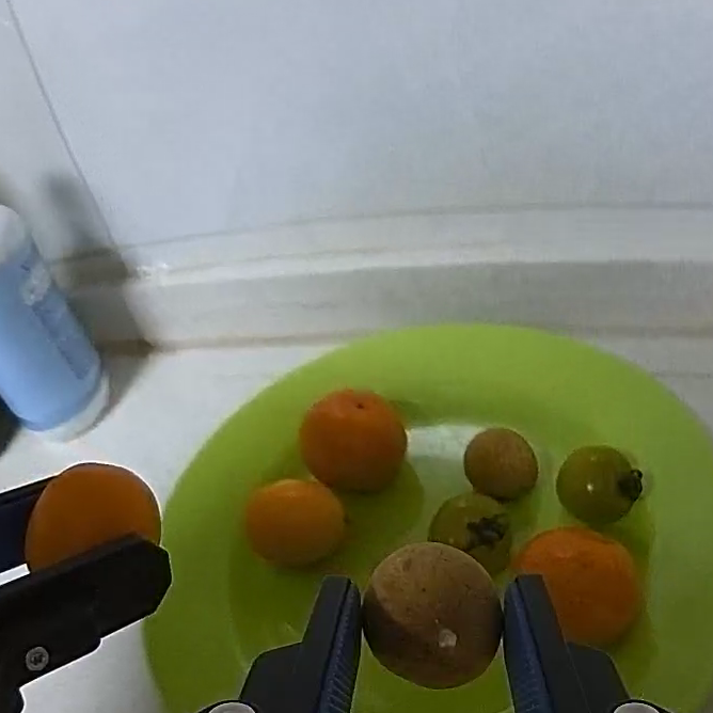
> Which side of the image would the yellow fruit at (294, 519) move toward on its way to the brown round fruit at (430, 605), the left or the right?
right
> Seen from the camera, does the brown round fruit at (430, 605) have to move closer or farther to get over to the yellow fruit at (294, 519)?
farther
> Considering the gripper fingers open to 16 millimetres, is the yellow fruit at (294, 519) narrow enough to fit between them?
no
